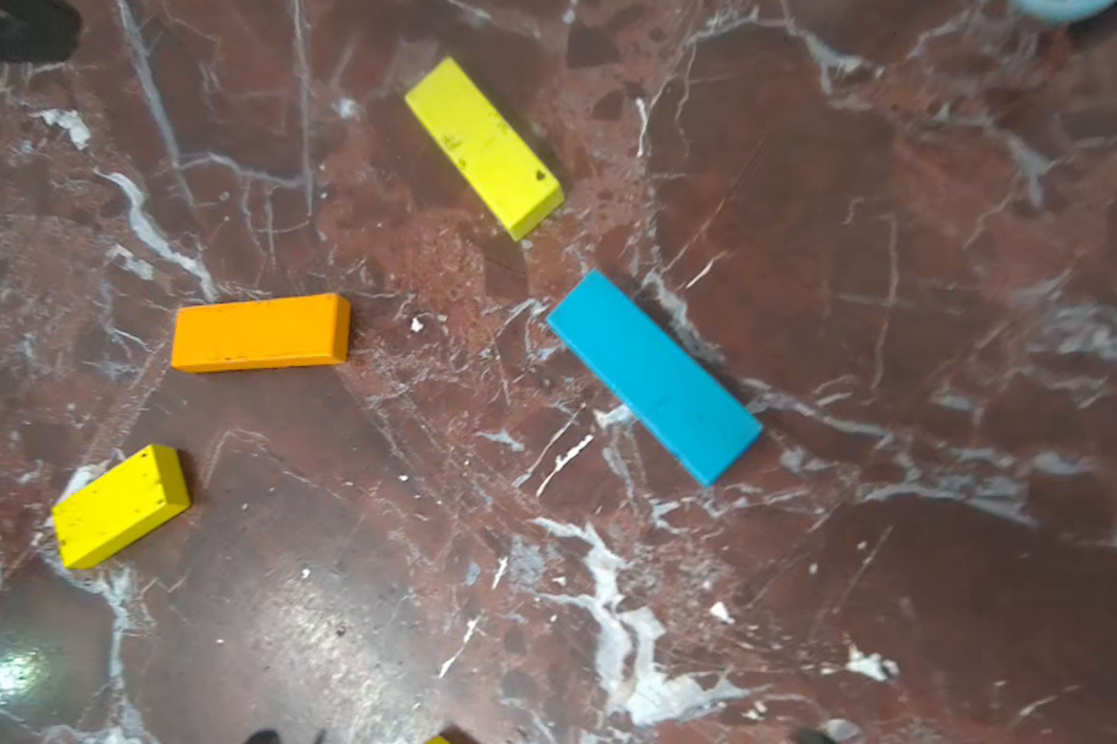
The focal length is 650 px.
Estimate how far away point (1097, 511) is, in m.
0.217
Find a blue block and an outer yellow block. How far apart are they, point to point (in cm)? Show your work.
Blue block: pixel (691, 414), depth ≈ 24.2 cm
Outer yellow block: pixel (131, 497), depth ≈ 29.9 cm
Gap across the image ≈ 24.8 cm
Depth gap = 29.9 - 24.2 = 5.7 cm
Total distance = √(gap across the image² + depth gap²) = √(24.8² + 5.7²) = 25.4 cm
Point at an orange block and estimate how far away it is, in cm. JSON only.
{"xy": [290, 330], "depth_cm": 29.8}
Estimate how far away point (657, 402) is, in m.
0.246
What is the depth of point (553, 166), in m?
0.298
